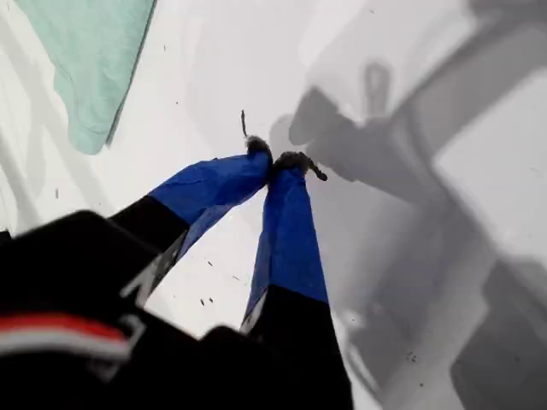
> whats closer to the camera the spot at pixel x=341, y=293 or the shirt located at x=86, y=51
Should be the spot at pixel x=341, y=293.
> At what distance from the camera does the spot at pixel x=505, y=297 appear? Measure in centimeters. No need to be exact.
Its depth is about 14 centimeters.
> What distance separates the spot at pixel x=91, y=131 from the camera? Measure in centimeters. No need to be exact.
Roughly 31 centimeters from the viewpoint.
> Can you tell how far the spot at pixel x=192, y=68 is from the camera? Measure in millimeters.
Roughly 219 millimeters.
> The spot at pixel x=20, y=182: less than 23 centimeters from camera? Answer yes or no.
no
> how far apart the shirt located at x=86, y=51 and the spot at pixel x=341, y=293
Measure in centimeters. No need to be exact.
Looks like 22 centimeters.
